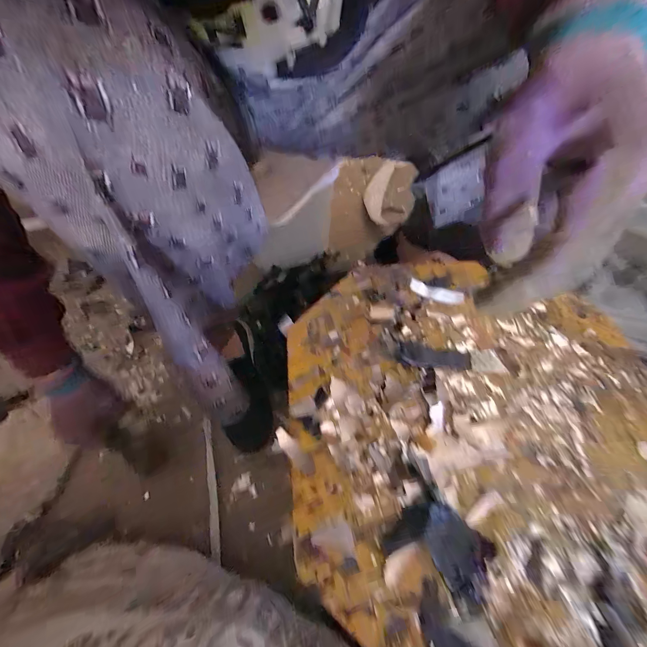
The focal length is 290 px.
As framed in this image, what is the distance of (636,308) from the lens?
54.8 cm

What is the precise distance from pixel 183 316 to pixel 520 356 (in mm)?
316

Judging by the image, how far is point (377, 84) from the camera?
34.2cm

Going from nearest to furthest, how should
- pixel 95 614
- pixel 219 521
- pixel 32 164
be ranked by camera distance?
1. pixel 32 164
2. pixel 95 614
3. pixel 219 521

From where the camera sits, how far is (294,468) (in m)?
0.235

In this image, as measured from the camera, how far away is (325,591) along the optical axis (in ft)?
0.647

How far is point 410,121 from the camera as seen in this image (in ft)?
1.130

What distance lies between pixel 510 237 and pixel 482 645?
25.4cm

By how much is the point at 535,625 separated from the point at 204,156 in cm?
36.6

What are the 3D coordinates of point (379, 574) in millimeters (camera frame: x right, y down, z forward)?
(39, 176, 202)

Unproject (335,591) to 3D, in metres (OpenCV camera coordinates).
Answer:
(0.008, 0.183, 0.196)

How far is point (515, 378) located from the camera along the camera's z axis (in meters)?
0.281

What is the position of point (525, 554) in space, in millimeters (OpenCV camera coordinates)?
(149, 169, 212)

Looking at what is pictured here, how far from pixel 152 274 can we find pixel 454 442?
0.262 meters

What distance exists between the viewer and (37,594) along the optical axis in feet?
0.980

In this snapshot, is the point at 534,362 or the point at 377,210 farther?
the point at 377,210

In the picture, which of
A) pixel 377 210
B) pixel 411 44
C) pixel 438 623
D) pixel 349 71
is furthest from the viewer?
pixel 377 210

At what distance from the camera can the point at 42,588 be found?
0.305 meters

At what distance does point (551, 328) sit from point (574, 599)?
232 millimetres

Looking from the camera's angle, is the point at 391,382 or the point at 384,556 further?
the point at 391,382

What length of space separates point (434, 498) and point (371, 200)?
80.1cm

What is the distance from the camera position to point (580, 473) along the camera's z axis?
24.0cm
